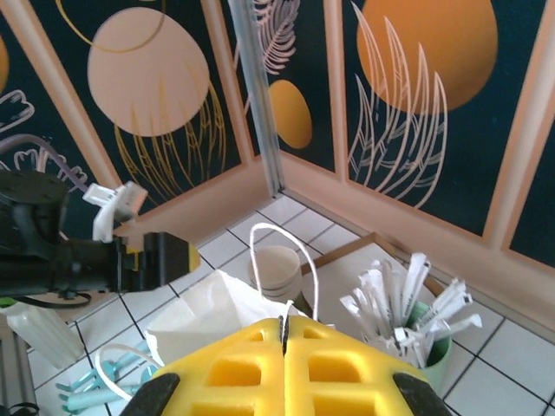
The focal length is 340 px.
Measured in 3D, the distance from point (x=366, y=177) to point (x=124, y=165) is 0.536 metres.
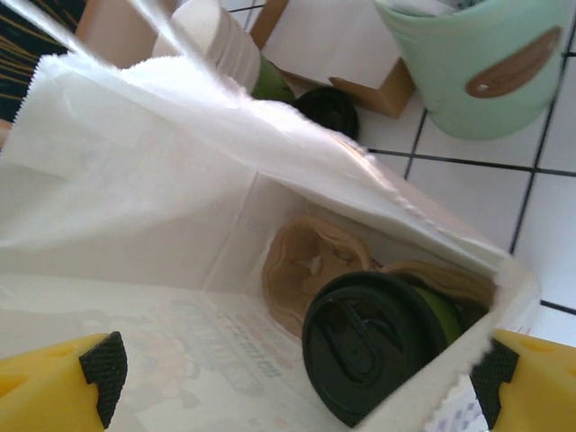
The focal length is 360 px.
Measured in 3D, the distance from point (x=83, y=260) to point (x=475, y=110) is 0.301 metres.
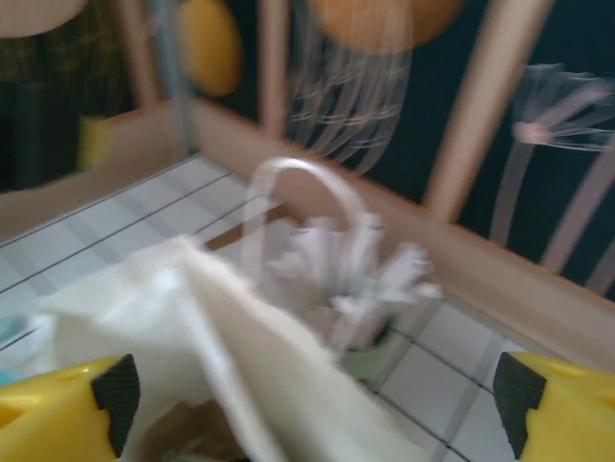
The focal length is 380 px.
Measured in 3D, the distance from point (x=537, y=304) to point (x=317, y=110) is 0.450 metres.
